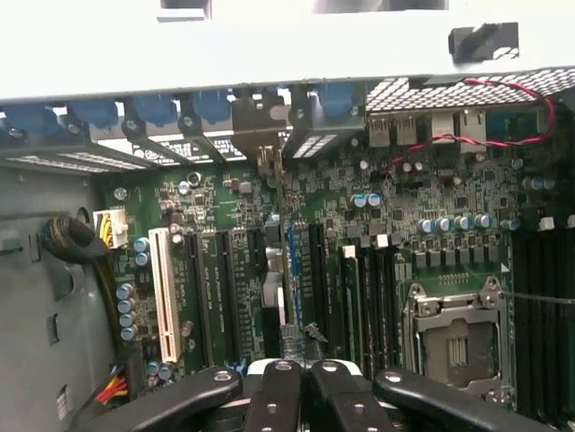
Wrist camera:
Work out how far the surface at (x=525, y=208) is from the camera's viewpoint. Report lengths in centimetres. Approx. 25.9 centimetres.
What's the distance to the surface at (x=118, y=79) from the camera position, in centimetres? Approx. 9.2 centimetres.
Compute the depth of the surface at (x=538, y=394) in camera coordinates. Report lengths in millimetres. Approx. 263 millimetres.
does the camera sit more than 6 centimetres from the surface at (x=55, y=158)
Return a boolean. True
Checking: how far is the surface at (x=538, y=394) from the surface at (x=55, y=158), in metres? Approx. 0.337 metres.
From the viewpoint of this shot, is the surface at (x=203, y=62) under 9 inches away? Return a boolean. True
